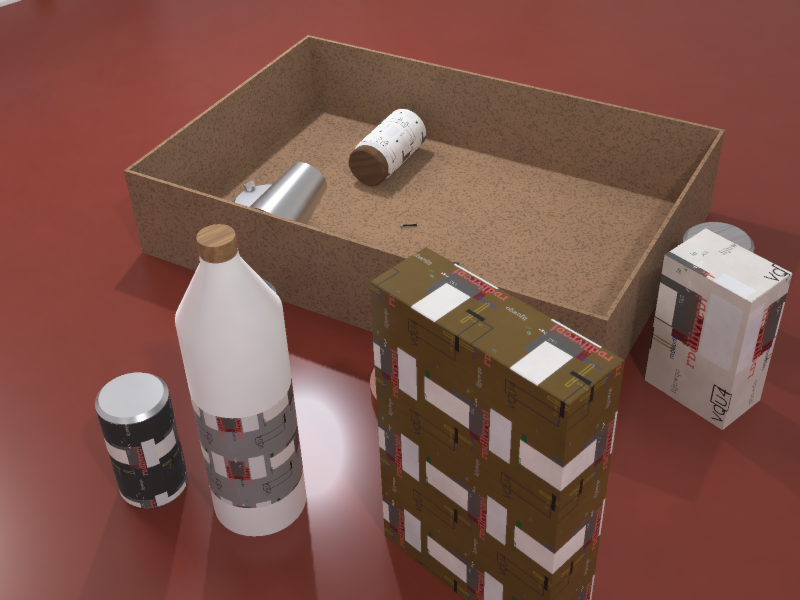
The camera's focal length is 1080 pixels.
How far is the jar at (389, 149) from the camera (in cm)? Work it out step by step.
Real span ≈ 5.7 cm
Edges: (372, 132), (402, 162)
Span in the image = √((402 − 372)² + (162 − 132)²) = 42 px
Distance = focal length × real span ÷ span in the image = 1080 × 5.7 ÷ 42 = 146.6 cm
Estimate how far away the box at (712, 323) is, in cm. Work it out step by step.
Real span ≈ 17.8 cm
Edges: (691, 409), (733, 243)
Span in the image = √((733 − 691)² + (409 − 243)²) = 171 px
Distance = focal length × real span ÷ span in the image = 1080 × 17.8 ÷ 171 = 112.4 cm
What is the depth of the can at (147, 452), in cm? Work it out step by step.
Real span ≈ 13.2 cm
Edges: (125, 374), (162, 505)
Span in the image = √((162 − 125)² + (505 − 374)²) = 136 px
Distance = focal length × real span ÷ span in the image = 1080 × 13.2 ÷ 136 = 104.8 cm
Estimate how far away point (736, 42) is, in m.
1.742
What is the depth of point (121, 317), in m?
1.246
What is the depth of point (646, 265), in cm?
112.2
